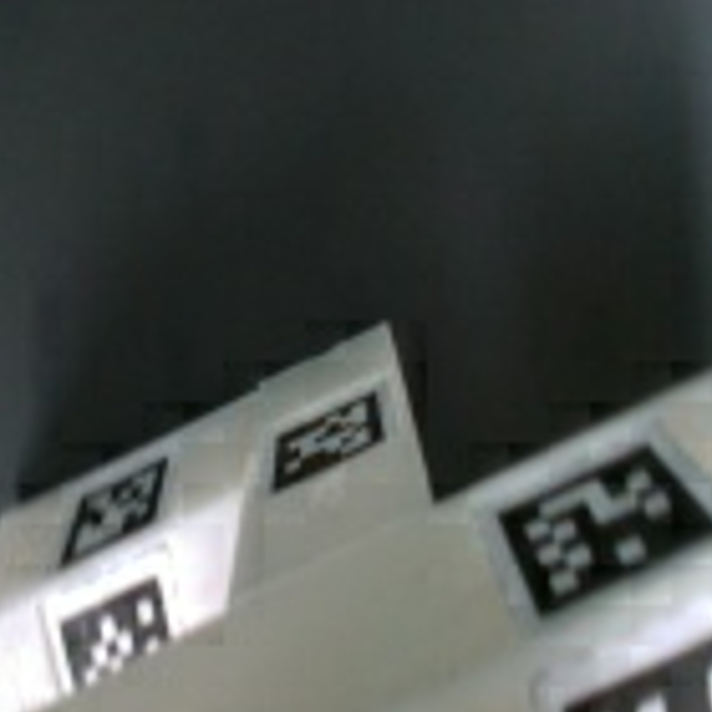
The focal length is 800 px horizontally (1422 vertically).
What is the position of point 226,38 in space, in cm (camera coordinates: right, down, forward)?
(-3.0, -4.1, 18.4)

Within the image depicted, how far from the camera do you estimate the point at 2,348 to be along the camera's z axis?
18.9 centimetres

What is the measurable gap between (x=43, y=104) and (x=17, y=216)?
0.016m

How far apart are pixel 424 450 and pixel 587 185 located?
0.170ft

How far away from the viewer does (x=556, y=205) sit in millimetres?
193

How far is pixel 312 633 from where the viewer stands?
103 mm

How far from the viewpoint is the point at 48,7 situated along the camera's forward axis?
180mm

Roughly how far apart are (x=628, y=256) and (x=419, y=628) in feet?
0.381

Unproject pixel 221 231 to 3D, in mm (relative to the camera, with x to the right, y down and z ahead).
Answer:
(-32, -17, 189)

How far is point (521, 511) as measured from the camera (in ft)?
0.358

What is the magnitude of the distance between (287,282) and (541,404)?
0.064 m

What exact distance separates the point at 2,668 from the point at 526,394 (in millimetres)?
123

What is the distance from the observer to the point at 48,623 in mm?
158

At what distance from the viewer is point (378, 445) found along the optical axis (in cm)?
13.5

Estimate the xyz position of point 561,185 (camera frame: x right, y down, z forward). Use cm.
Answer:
(4.8, -2.2, 19.2)

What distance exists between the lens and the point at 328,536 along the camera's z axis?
0.118m

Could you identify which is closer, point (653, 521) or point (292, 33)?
point (653, 521)

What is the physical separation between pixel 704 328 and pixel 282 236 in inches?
4.01

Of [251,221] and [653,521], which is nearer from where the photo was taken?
[653,521]

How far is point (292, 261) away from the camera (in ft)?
0.626
